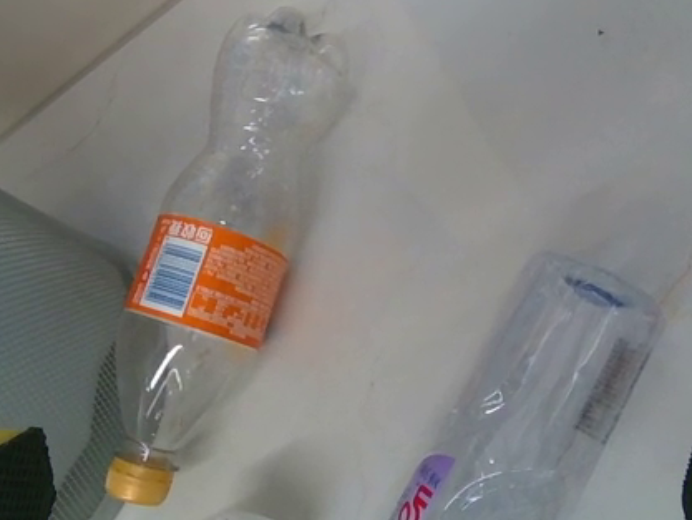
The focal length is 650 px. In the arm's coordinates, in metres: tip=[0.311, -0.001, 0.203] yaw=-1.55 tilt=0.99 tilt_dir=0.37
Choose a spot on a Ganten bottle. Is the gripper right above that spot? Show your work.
Ganten bottle: at (495, 480)
Going straight down, the gripper lands at: (594, 508)
Offset right in the picture ≈ -0.024 m
Offset up in the picture ≈ 0.007 m
Picture right, in the arm's axes = (cos(yaw), sin(yaw)) = (cos(-1.55), sin(-1.55)) = (0.021, -1.000)
Picture up, in the arm's axes = (-sin(yaw), cos(yaw)) = (1.000, 0.021)
Move = offset right × picture right + offset up × picture up = -0.024 × (0.021, -1.000) + 0.007 × (1.000, 0.021) = (0.006, 0.024) m
New position = tip + move = (0.311, -0.001) + (0.006, 0.024) = (0.317, 0.023) m
Distance to move = √(0.006² + 0.024²) = 0.025 m
Lined up (within 0.02 m)? 0.025 ≥ 0.02, so no
